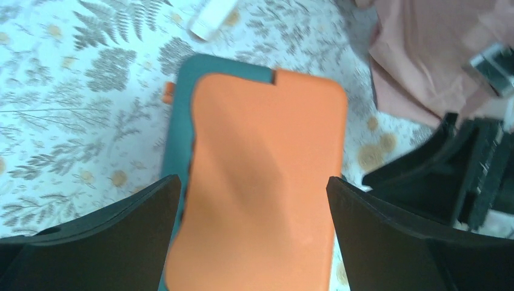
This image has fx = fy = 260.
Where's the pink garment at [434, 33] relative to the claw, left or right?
right
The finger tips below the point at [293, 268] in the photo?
no
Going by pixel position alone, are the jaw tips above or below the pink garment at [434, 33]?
below
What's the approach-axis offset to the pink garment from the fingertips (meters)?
0.229 m
